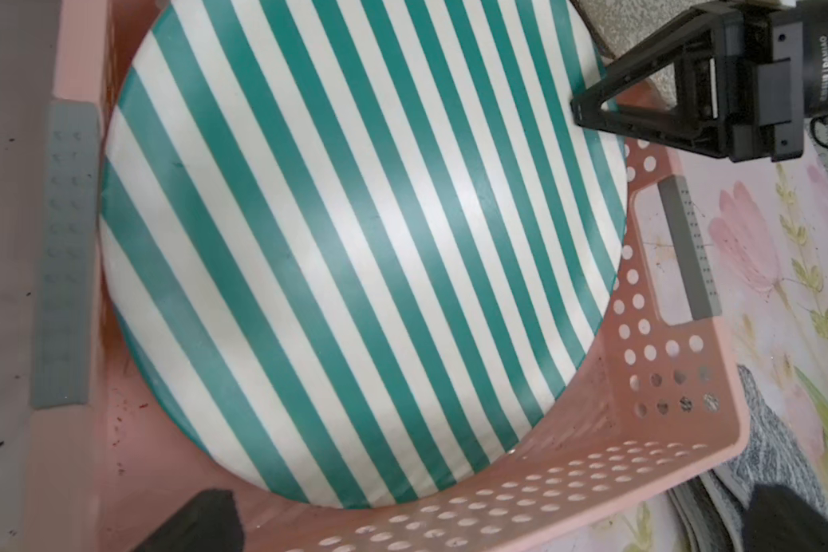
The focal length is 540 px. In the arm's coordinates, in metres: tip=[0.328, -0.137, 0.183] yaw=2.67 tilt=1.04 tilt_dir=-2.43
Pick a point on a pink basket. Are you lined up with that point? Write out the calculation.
Pink basket: pixel (622, 437)
Spot straight below the gripper: (279, 507)
Gap right in the image ≈ 0.191 m
Gap up in the image ≈ 0.032 m
Image right, in the arm's axes = (cos(yaw), sin(yaw)) = (cos(2.67), sin(2.67)) = (-0.891, 0.454)
Image up, in the arm's axes = (-sin(yaw), cos(yaw)) = (-0.454, -0.891)
Move = gap right · image right + gap up · image up = 0.191 · (-0.891, 0.454) + 0.032 · (-0.454, -0.891) = (-0.185, 0.058) m
Goal = tip + move = (0.328, -0.137) + (-0.185, 0.058) = (0.143, -0.079) m
Distance to move = √((-0.185)² + 0.058²) = 0.194 m
Lined up (within 0.02 m)? 0.194 ≥ 0.02, so no
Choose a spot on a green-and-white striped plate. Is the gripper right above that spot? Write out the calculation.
Green-and-white striped plate: pixel (361, 224)
Spot straight below the gripper: (279, 507)
Gap right in the image ≈ 0.005 m
Gap up in the image ≈ 0.100 m
Image right, in the arm's axes = (cos(yaw), sin(yaw)) = (cos(2.67), sin(2.67)) = (-0.891, 0.454)
Image up, in the arm's axes = (-sin(yaw), cos(yaw)) = (-0.454, -0.891)
Move = gap right · image right + gap up · image up = 0.005 · (-0.891, 0.454) + 0.100 · (-0.454, -0.891) = (-0.050, -0.087) m
Goal = tip + move = (0.328, -0.137) + (-0.050, -0.087) = (0.278, -0.224) m
Distance to move = √((-0.050)² + (-0.087)²) = 0.100 m
Lined up (within 0.02 m)? 0.100 ≥ 0.02, so no
